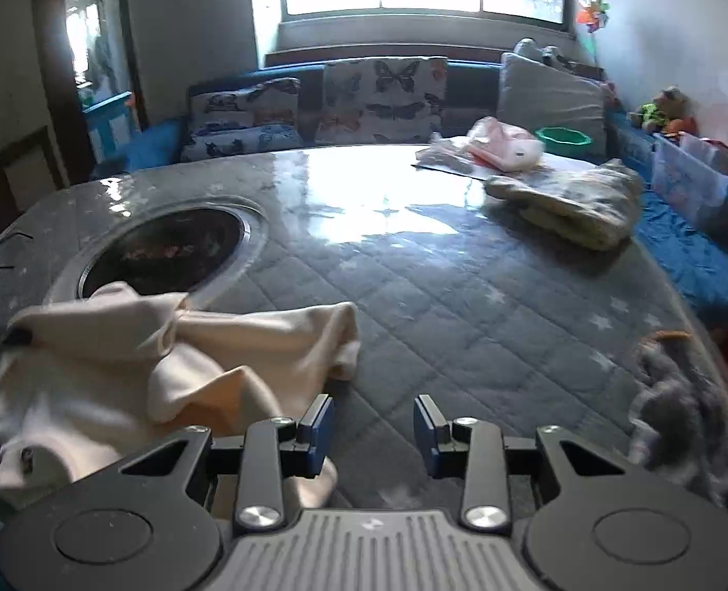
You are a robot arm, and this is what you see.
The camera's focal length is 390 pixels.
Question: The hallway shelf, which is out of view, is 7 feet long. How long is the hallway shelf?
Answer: The hallway shelf is 7 feet long.

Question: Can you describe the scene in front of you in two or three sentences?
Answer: I'm looking across a table with a grey, quilted-looking surface and a round dark inset on the left. Several crumpled cloths lie on it, along with a plastic bag and a green bowl-like container at the far side. Behind it is a blue sofa with butterfly-patterned cushions beneath a bright window.

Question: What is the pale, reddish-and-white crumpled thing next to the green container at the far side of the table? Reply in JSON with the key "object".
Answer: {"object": "plastic bag"}

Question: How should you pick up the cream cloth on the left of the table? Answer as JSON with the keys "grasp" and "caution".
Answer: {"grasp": "pinch a raised fold between the two jaws and lift slowly", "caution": "the cloth is soft and may drag or unfold, so keep it clear of nearby things"}

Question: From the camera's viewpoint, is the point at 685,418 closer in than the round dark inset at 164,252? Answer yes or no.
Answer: yes

